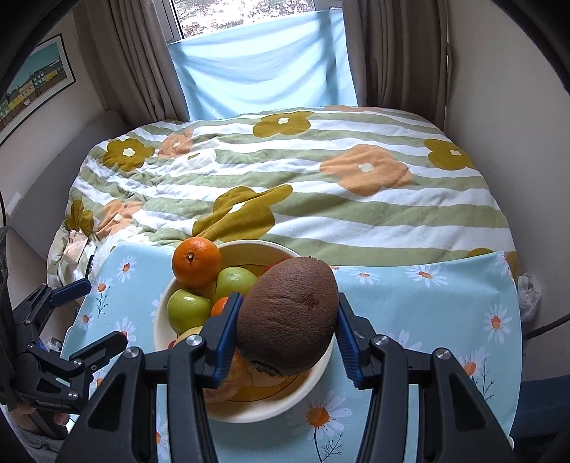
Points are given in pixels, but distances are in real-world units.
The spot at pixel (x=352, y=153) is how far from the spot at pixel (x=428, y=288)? roughly 58.8 centimeters
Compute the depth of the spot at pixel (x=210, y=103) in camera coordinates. roughly 122.0 centimeters
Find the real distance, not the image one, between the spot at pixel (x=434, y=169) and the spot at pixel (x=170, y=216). roughly 91.4 centimeters
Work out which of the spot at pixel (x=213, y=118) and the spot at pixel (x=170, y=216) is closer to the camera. the spot at pixel (x=170, y=216)
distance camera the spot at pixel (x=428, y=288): roughly 21.9 centimeters
